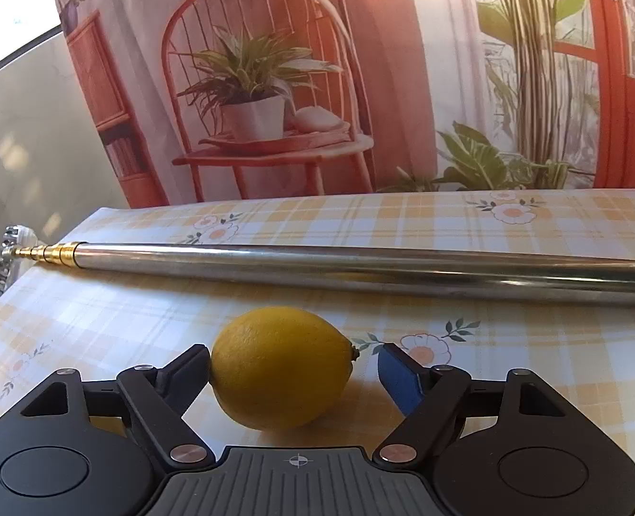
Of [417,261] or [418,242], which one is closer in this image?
[417,261]

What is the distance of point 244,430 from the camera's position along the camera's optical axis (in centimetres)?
15.6

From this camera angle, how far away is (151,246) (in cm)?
27.9

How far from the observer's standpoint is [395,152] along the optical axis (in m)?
0.590

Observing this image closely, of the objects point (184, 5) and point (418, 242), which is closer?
point (418, 242)

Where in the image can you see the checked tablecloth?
(524, 361)

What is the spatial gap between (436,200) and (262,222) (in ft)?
0.532

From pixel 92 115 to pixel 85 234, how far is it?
0.554m

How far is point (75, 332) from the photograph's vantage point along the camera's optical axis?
0.245 meters

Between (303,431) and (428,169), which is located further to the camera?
(428,169)

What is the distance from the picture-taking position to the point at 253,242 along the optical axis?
0.304 m

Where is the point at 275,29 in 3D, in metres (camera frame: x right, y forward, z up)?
(-0.065, 0.509, 0.386)

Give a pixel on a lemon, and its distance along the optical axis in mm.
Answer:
[282, 367], 129 mm

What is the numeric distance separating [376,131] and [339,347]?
515 mm

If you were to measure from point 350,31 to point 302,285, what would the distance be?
17.94 inches

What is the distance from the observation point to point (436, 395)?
3.11 inches

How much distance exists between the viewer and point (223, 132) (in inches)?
26.82

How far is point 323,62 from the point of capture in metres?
0.526

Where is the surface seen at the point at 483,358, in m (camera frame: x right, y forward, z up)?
(0.085, 0.161, -0.050)
